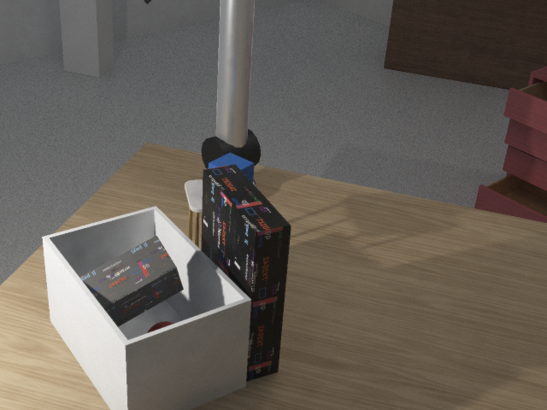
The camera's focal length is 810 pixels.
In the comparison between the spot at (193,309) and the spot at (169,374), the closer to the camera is the spot at (169,374).
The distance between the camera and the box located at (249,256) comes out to 1.2 metres.
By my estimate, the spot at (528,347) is 1.4 metres from the camera.
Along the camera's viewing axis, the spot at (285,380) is 1.3 metres out.
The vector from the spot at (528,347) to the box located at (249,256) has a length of 0.6 metres.
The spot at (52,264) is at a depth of 1.3 metres.
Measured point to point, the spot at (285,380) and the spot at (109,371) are 0.3 metres apart.
